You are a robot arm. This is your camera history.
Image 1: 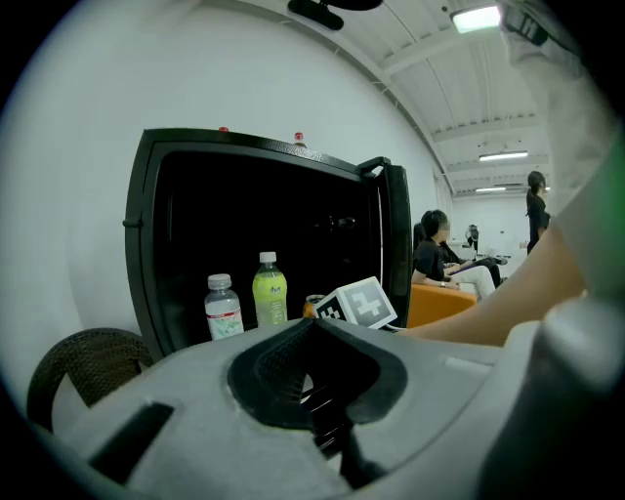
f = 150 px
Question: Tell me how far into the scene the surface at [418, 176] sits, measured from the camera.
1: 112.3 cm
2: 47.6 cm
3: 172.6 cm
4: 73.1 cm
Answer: 3

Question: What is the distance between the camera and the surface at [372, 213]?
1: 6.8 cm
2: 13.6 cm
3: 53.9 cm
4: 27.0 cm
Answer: 4

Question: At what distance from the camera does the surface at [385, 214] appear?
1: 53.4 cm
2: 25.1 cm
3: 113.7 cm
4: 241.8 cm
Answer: 2

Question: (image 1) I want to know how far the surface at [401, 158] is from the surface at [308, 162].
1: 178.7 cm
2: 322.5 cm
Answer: 1

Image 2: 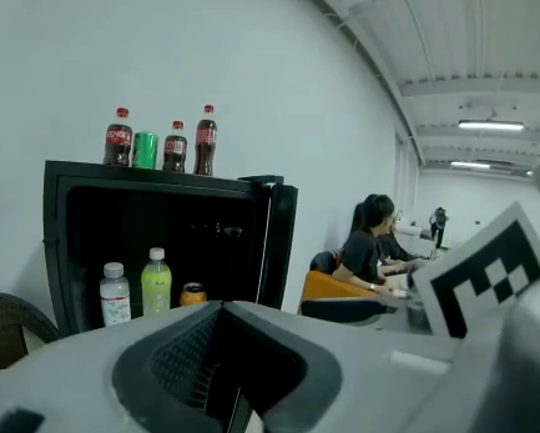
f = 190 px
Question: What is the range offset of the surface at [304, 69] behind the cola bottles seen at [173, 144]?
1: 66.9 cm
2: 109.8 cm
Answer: 1

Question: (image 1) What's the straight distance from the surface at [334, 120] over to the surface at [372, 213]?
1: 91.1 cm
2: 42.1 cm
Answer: 1

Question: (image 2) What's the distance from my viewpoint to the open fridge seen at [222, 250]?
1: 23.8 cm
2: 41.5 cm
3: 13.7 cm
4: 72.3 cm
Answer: 2

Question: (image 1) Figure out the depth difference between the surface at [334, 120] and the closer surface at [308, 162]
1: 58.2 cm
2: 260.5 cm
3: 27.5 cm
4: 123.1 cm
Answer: 1

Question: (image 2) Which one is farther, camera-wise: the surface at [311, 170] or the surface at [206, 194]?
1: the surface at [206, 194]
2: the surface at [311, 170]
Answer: 2

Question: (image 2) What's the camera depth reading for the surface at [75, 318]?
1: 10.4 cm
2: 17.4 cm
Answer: 2

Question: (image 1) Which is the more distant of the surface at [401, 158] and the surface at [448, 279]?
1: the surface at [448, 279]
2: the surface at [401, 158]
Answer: 2

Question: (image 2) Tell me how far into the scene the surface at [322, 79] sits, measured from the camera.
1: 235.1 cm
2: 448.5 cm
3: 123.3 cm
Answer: 3

